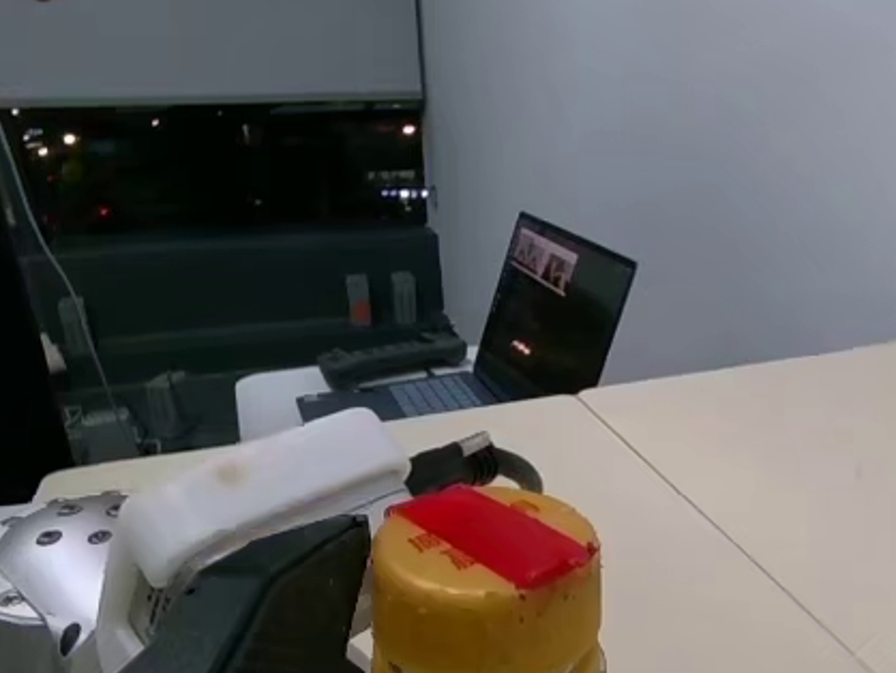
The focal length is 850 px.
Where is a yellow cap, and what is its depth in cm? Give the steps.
Location: (485, 659)
Endpoints: (374, 616), (599, 616)
Size in pixels = 599 - 374 = 225 px
Physical size ≈ 2.6 cm
Depth = focal length · physical size / size in pixels = 850 · 2.6 / 225 = 9.8 cm
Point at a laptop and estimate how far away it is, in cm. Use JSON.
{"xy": [551, 262], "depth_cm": 114.3}
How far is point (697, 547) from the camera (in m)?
0.512
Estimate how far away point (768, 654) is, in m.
0.420
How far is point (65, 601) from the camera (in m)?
0.198
